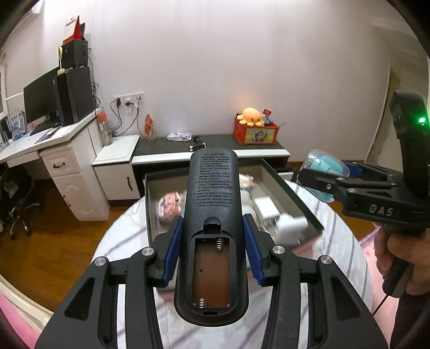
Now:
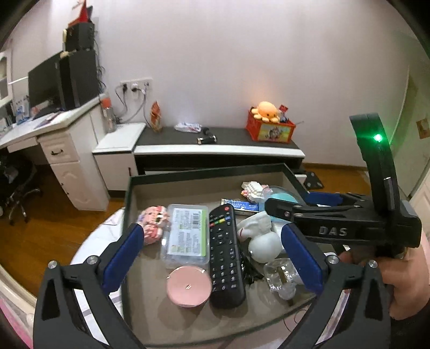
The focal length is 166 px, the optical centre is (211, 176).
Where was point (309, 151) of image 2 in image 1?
[294, 150]
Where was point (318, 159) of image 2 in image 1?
[304, 156]
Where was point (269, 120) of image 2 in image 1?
[254, 124]
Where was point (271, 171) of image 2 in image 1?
[252, 165]
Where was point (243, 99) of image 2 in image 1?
[229, 106]
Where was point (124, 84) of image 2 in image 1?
[118, 99]
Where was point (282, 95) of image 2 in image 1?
[265, 100]
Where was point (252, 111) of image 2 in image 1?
[237, 117]
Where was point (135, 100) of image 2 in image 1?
[128, 114]
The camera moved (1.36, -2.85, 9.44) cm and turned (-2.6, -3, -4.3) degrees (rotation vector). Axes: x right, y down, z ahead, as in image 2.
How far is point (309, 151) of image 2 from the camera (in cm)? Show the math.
In image 1: (294, 150)
Lens distortion: too large to triangulate
Depth by eye ≈ 153.8 cm
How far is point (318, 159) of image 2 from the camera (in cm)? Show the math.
In image 1: (304, 156)
Lens distortion: too large to triangulate
Depth by eye ≈ 161.9 cm
